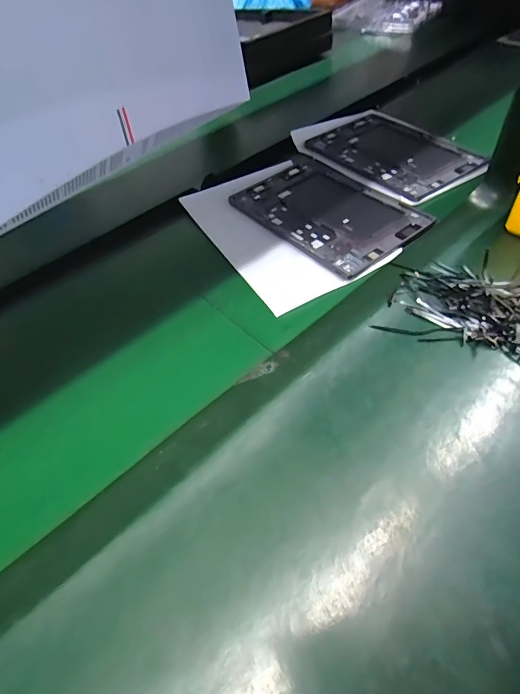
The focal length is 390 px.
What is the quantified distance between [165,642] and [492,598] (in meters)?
0.223

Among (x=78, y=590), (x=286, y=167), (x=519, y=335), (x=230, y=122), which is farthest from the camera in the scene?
(x=230, y=122)

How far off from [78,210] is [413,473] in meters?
0.959

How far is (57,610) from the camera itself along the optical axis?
0.275 meters

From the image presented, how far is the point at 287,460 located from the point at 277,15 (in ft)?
4.016

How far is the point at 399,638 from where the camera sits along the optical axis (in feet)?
0.846

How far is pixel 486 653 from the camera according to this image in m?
0.249

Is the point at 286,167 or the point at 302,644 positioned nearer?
the point at 302,644

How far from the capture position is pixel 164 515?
0.311 metres

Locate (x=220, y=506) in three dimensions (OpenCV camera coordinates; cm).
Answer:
(-3.1, 12.5, 30.9)

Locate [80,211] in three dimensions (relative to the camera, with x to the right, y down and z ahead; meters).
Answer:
(-0.439, -0.330, 0.962)

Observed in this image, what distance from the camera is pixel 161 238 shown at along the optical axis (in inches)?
22.06

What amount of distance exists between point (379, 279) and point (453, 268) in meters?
0.088

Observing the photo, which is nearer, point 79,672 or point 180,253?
point 79,672

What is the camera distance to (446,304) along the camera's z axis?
1.381 ft

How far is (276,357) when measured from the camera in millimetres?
398

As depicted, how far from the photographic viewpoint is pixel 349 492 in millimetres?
316

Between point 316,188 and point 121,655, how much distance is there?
588 mm

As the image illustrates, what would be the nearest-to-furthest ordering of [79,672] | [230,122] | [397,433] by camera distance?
1. [79,672]
2. [397,433]
3. [230,122]

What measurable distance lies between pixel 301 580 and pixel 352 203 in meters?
0.479

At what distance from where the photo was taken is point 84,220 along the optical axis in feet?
3.196

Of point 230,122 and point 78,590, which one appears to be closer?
point 78,590

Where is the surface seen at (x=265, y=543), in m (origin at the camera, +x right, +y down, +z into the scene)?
(0.004, 0.146, 0.293)
